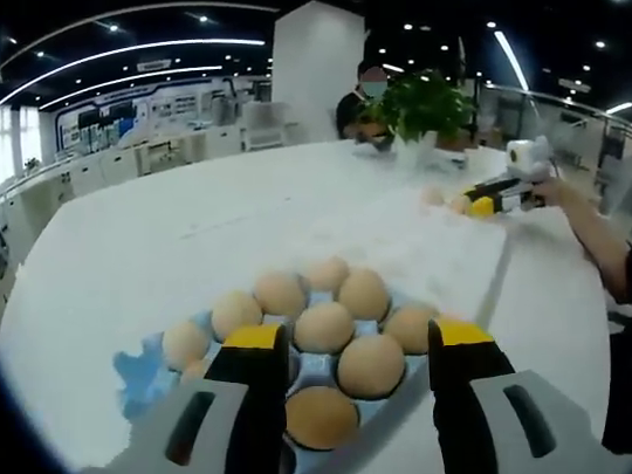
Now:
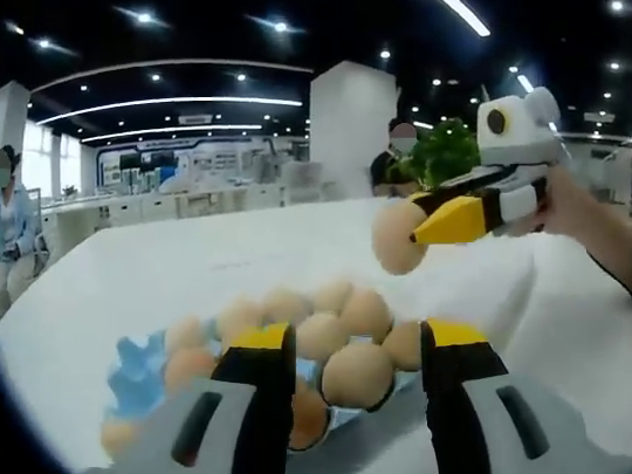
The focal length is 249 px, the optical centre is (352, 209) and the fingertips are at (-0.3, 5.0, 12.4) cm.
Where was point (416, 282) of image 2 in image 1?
[407, 259]
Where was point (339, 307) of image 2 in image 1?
[336, 286]
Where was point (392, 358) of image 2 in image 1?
[401, 345]
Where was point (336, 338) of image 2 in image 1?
[342, 327]
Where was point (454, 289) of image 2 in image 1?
[443, 267]
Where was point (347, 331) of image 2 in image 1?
[349, 315]
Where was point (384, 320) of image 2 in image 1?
[383, 298]
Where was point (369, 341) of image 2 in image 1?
[373, 326]
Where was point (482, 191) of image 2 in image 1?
[495, 195]
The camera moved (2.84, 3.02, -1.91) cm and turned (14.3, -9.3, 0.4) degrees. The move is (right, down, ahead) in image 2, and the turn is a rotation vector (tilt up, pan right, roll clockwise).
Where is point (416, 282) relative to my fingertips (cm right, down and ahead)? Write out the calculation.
Match in image 1: (407, 259)
Lens distortion: too large to triangulate
Estimated depth ≈ 27.8 cm
Right of the camera ≈ 7.5 cm
Down from the camera ≈ 8.6 cm
From the fingertips = (right, down, depth) − fingertips = (7.5, 8.6, 27.8) − (-0.3, 5.0, 12.4) = (7.8, 3.6, 15.4) cm
Between the fingers? no
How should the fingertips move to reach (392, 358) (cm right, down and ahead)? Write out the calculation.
Match in image 1: (401, 345)
Lens distortion: noticeable, but triangulation still works here
Corrected for the turn = (401, 345) rotated by (-14.3, 9.3, -0.4) degrees = (462, 451)
Disparity in y = 451 − 358 = 93 px
Pixels from centre = 451 − 209 = 242 px
Depth = (focal length × move down − pixels from centre × move ahead) / disparity = (249 × 3.02 − 242 × (-1.91)) / 93 = (751.98 − (-462.22)) / 93 = 1214.2 / 93 = 13.1 cm
Right of the camera ≈ 2.4 cm
Down from the camera ≈ 9.1 cm
From the fingertips = (right, down, depth) − fingertips = (2.4, 9.1, 13.1) − (-0.3, 5.0, 12.4) = (2.7, 4.1, 0.7) cm
Between the fingers? no
